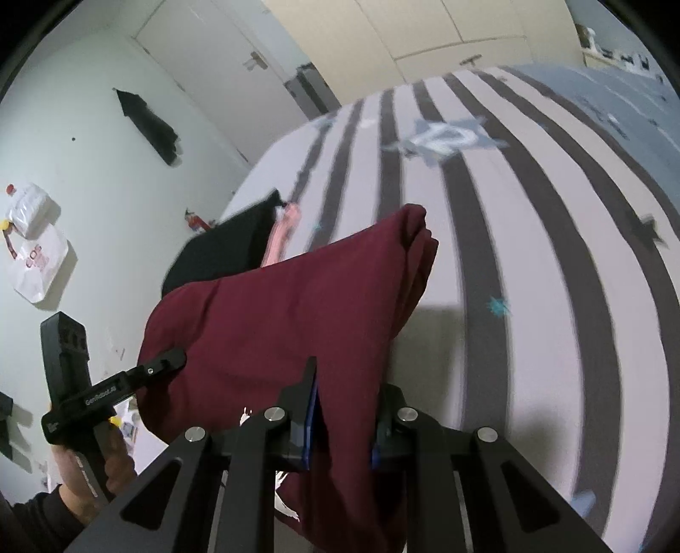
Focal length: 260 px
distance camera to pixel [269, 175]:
64.8 centimetres.
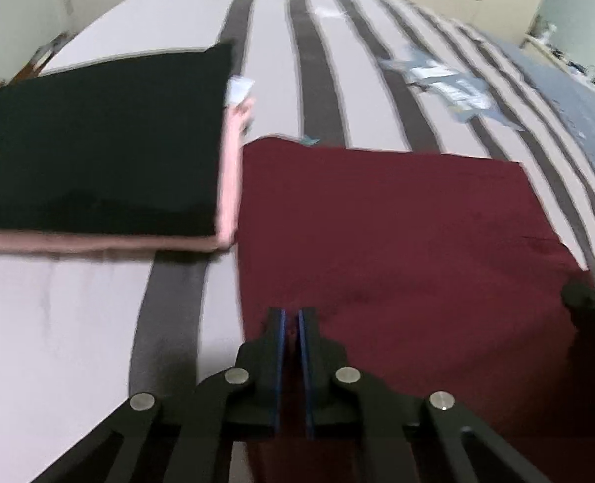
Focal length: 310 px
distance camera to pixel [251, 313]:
14.7 centimetres.
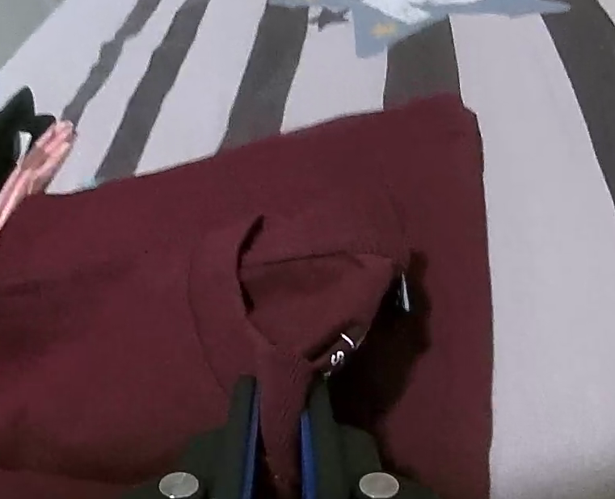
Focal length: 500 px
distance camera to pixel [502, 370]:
15.4 centimetres.
